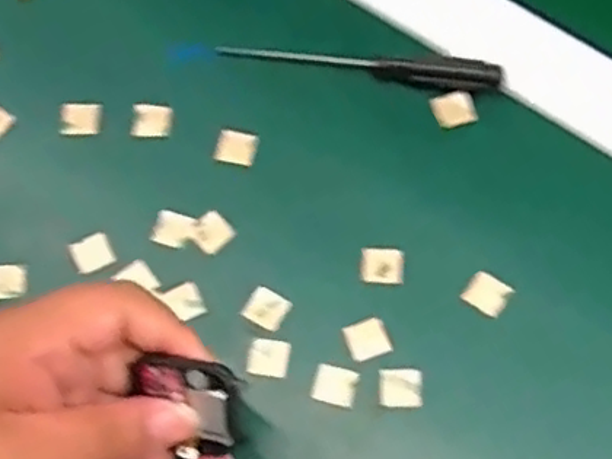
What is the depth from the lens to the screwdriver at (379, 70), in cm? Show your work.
Edges: (216, 55), (503, 70)
Actual span parallel to the image plane ≈ 13.2 cm
Apparent span = √((503 − 216)² + (70 − 55)²) = 287 px
Focal length ≈ 850 px
Depth = focal length × actual span / apparent span = 850 × 13.2 / 287 = 39.1 cm
